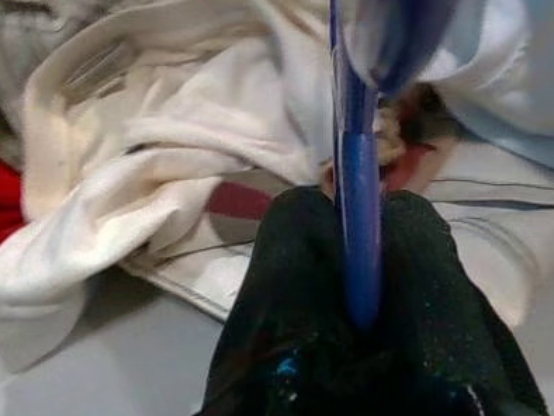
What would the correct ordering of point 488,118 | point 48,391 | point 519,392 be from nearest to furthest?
point 519,392 → point 48,391 → point 488,118

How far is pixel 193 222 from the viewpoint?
24.0cm

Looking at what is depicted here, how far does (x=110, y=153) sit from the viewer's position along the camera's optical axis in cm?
27.6

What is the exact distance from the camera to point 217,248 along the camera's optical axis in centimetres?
24.8

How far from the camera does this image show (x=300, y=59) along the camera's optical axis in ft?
0.878

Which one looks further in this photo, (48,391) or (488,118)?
(488,118)

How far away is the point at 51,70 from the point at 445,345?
27.5 centimetres

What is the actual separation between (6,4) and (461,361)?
356mm

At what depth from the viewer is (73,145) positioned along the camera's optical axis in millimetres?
279

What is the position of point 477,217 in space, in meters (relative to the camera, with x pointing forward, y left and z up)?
(0.236, -0.085, -0.004)

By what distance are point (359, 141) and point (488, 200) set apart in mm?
190

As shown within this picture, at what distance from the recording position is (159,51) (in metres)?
0.299

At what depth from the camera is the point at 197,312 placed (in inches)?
8.98

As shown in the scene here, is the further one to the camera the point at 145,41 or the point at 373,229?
the point at 145,41

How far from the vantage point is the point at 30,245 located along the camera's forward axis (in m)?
0.216

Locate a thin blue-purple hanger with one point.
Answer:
(349, 166)

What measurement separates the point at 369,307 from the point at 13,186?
0.270 m

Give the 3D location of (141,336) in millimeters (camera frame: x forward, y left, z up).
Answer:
(218, 50, -48)
